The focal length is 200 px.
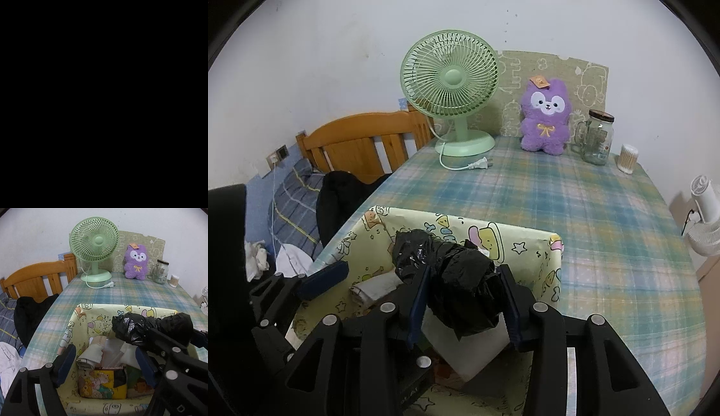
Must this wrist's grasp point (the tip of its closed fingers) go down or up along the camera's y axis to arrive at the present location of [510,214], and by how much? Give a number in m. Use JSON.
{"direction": "up", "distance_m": 0.046}

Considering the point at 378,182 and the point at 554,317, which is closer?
the point at 554,317

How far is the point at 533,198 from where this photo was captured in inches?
13.30

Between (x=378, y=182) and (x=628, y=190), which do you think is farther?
(x=378, y=182)

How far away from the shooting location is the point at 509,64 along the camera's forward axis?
41.3 cm

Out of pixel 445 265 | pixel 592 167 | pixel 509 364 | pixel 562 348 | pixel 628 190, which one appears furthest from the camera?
pixel 592 167

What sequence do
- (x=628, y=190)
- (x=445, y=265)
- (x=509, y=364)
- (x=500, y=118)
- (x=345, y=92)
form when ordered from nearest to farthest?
(x=445, y=265) < (x=509, y=364) < (x=628, y=190) < (x=500, y=118) < (x=345, y=92)

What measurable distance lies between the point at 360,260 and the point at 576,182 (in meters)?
0.41

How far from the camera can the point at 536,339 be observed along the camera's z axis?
0.206 feet

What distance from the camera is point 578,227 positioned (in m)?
0.28

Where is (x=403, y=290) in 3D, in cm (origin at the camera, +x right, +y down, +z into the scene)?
(-2.9, 3.5, 9.0)

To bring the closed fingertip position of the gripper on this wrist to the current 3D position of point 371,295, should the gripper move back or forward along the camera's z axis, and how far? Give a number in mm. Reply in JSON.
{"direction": "forward", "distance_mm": 30}

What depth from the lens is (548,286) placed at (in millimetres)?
126

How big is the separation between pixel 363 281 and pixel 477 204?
0.22 m

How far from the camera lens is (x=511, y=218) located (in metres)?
0.31

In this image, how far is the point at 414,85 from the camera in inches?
13.11

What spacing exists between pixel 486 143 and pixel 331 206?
61.5 cm

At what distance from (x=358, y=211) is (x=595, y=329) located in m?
0.41

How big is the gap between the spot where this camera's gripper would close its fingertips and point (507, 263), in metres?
0.07

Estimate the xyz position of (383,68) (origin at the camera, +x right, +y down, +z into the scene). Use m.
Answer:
(-0.277, -0.532, 0.497)

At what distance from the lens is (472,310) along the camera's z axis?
0.338 ft

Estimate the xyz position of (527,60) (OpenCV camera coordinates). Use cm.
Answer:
(17.9, -44.1, 38.8)

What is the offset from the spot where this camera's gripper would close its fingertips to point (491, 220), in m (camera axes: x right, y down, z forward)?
(0.045, -0.037, 0.180)

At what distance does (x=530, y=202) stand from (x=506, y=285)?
26.6 cm

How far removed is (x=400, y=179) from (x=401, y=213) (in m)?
0.27

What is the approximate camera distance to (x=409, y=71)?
30.8 cm

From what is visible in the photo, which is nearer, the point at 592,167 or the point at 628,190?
the point at 628,190
